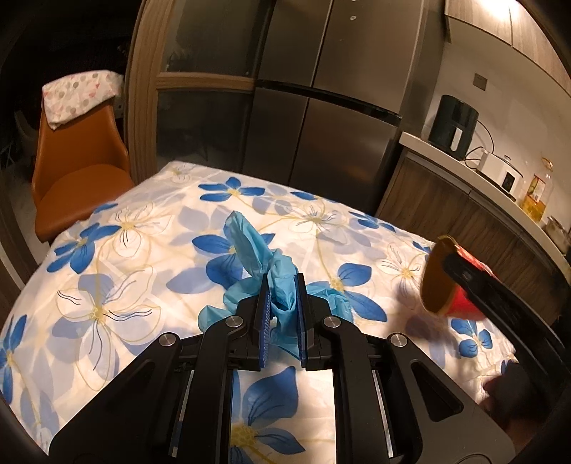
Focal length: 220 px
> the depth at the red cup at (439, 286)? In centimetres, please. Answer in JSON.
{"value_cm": 15.4}
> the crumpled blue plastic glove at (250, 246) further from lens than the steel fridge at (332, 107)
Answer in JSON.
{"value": false}
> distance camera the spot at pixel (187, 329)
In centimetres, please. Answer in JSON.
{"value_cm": 13.7}
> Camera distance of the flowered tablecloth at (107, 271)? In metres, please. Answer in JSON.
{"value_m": 0.148}
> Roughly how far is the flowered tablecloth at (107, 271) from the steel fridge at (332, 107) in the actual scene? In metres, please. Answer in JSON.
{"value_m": 0.810}
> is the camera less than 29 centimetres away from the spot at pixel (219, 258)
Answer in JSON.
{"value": true}
